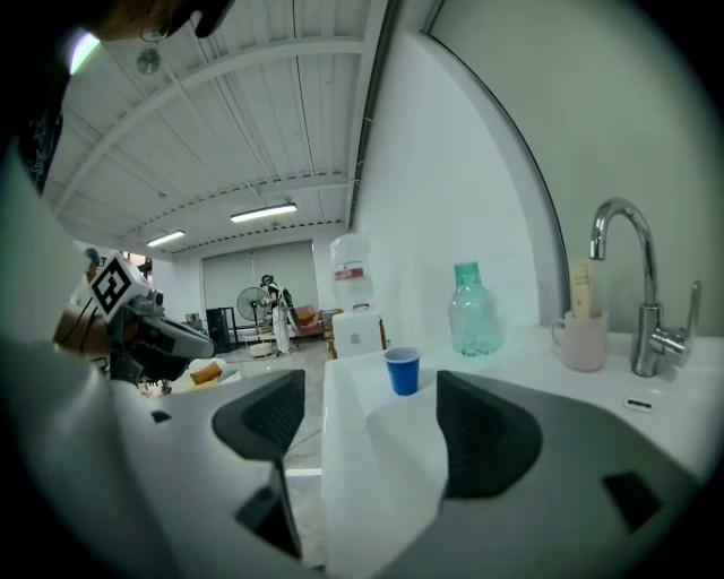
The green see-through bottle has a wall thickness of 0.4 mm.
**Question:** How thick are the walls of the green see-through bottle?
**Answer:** The walls of the green see-through bottle are 0.4 mm thick.

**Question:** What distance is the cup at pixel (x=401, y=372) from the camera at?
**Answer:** 28.4 cm.

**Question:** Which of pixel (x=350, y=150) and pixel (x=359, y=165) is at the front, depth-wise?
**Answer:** Pixel (x=350, y=150).

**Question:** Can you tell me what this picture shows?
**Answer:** A fisheye view past two dark gripper fingers shows a white sink counter with a blue cup, a green clear bottle, a pink mug and a faucet, with a large room and a standing fan behind.

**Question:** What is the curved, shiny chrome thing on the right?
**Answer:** A sink faucet

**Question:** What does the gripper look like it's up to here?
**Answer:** It seems to be reaching toward a small cup on the edge of a sink.

